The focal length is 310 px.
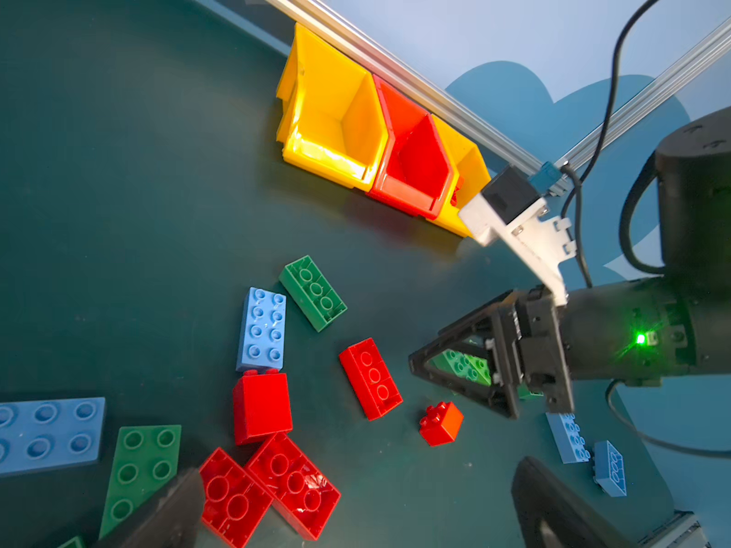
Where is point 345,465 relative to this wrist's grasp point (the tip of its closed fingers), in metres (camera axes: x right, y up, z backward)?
(-0.012, -0.090, -0.152)

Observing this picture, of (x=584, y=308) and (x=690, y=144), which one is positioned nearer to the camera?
(x=690, y=144)

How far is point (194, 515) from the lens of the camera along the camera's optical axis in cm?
8.0

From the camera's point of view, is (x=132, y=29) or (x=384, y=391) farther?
(x=132, y=29)

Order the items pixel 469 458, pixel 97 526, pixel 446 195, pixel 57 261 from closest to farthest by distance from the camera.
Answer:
1. pixel 97 526
2. pixel 57 261
3. pixel 469 458
4. pixel 446 195

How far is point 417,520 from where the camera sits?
25.3cm

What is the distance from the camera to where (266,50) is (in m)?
0.478

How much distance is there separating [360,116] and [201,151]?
0.221 metres

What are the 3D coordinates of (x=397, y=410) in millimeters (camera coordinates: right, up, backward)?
(31, -128, -297)

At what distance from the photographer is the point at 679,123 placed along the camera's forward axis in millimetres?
702

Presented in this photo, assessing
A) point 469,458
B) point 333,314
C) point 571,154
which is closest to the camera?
point 333,314

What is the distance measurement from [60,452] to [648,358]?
0.317 meters

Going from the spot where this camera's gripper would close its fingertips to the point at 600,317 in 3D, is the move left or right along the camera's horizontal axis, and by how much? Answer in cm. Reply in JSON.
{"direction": "right", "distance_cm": 14.7}

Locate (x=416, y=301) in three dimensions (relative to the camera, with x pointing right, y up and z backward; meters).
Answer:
(0.065, -0.035, -0.394)

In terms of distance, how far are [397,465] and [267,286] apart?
0.637 feet

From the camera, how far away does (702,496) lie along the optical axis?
1.750 ft

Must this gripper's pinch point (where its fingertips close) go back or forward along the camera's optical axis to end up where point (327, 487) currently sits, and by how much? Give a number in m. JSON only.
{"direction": "forward", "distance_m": 0.116}

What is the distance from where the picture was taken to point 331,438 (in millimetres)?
246

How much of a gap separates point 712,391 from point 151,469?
82.9cm

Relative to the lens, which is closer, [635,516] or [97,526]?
[97,526]

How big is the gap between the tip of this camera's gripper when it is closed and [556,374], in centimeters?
15.8

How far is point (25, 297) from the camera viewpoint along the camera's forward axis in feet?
0.587

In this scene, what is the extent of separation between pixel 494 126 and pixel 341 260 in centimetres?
58.3

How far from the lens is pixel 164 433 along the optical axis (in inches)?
6.68

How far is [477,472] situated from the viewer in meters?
0.316

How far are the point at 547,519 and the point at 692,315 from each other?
0.517 feet

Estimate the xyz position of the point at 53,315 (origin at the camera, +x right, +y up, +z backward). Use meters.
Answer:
(-0.197, -0.024, -0.182)
